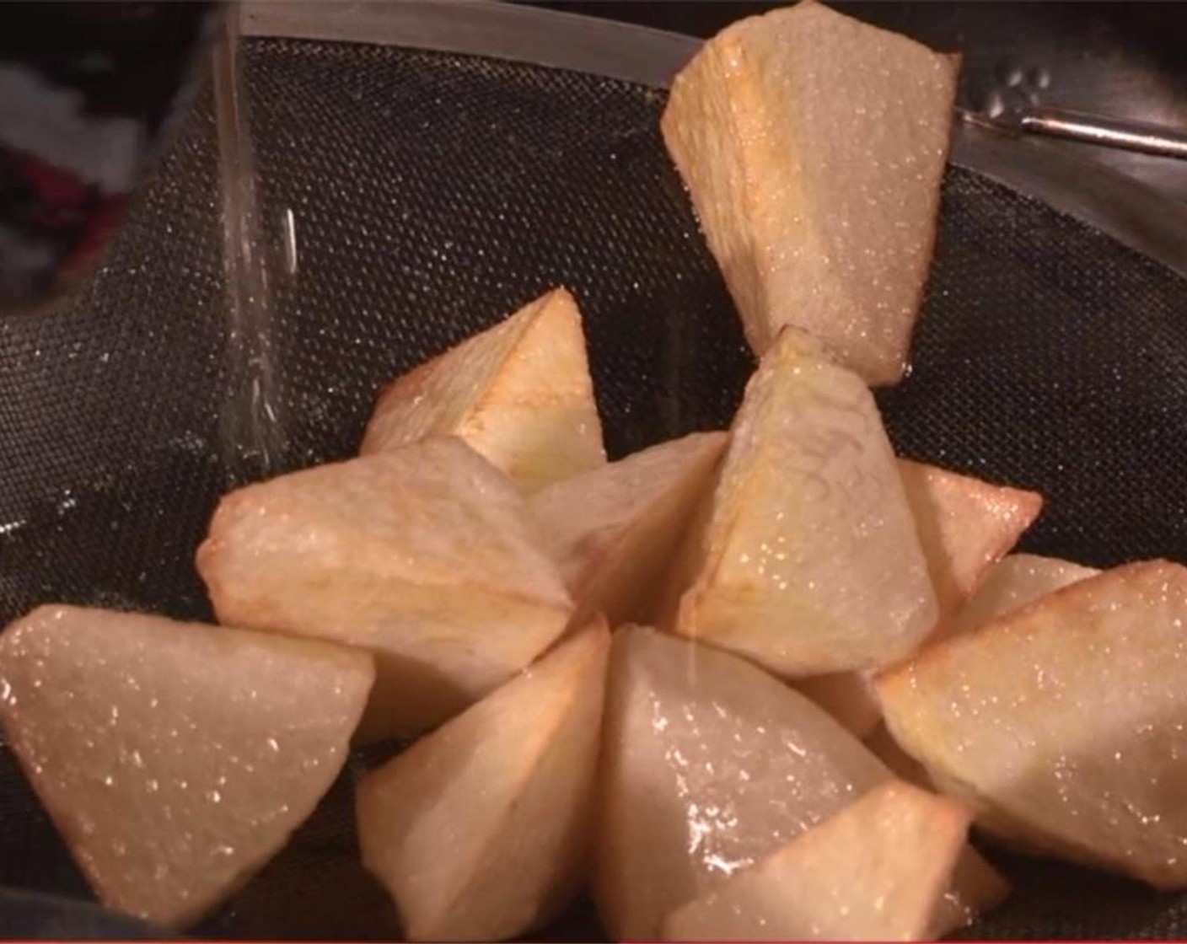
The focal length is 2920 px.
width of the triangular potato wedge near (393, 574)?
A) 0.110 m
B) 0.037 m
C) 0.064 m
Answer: B) 0.037 m
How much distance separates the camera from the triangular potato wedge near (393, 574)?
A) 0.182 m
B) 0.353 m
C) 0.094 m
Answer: B) 0.353 m
